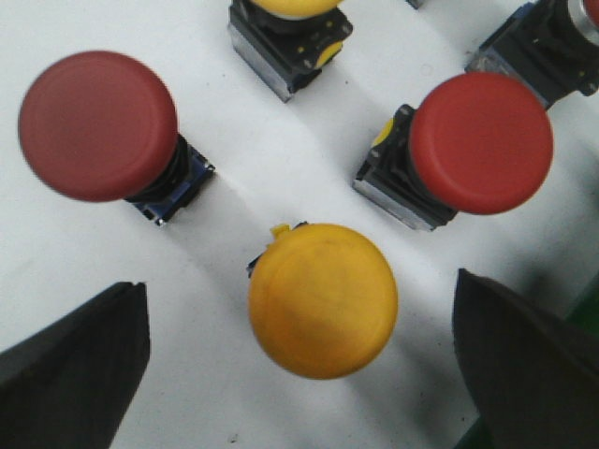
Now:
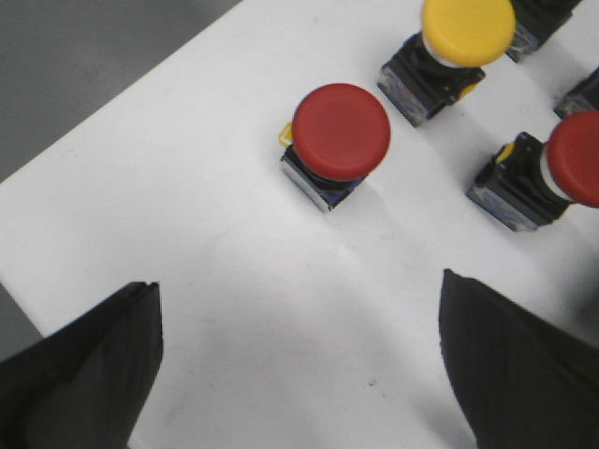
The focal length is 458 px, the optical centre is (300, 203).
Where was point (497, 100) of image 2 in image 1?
[391, 60]
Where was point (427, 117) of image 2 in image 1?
[290, 90]
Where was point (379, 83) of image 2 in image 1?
[235, 48]
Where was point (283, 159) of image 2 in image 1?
hidden
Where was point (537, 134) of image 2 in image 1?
hidden
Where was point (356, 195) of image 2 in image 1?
[208, 197]
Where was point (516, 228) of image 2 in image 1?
[415, 226]
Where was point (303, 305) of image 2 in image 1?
hidden
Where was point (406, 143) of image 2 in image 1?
[274, 125]
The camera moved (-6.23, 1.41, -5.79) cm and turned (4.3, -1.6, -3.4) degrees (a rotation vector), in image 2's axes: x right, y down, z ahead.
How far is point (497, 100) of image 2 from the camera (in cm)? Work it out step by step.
Match in image 1: (391, 60)
Lens distortion: small
Without the rotation = (391, 60) rotated by (-4.3, 1.6, 3.4) degrees = (410, 102)
Shift in x = 410 - 497 = -87 px
Pixels from centre = 410 - 300 = 110 px
Depth = (focal length · move right - pixels from centre · move ahead) / shift = (458 · (-6.23) - 110 · (-5.79)) / (-87) = (-2853.34 - (-636.9)) / (-87) = -2216.44 / (-87) = 25.5 cm
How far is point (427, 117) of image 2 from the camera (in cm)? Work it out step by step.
Match in image 1: (290, 90)
Lens distortion: small
Without the rotation = (290, 90) rotated by (-4.3, 1.6, 3.4) degrees = (308, 126)
Shift in x = 308 - 427 = -119 px
Pixels from centre = 308 - 300 = 8 px
Depth = (focal length · move right - pixels from centre · move ahead) / shift = (458 · (-6.23) - 8 · (-5.79)) / (-119) = (-2853.34 - (-46.32)) / (-119) = -2807.02 / (-119) = 23.6 cm
